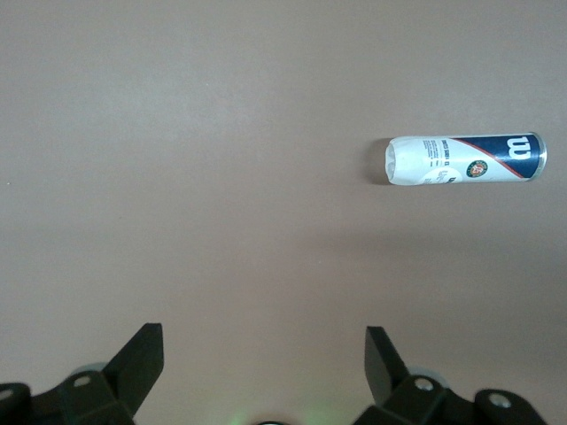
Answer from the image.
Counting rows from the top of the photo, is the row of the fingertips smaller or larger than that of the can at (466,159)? larger
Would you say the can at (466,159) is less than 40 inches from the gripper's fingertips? yes
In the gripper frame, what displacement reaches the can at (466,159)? right by 10.6 inches; up by 4.5 inches; forward by 13.4 inches
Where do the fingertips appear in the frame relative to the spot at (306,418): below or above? above
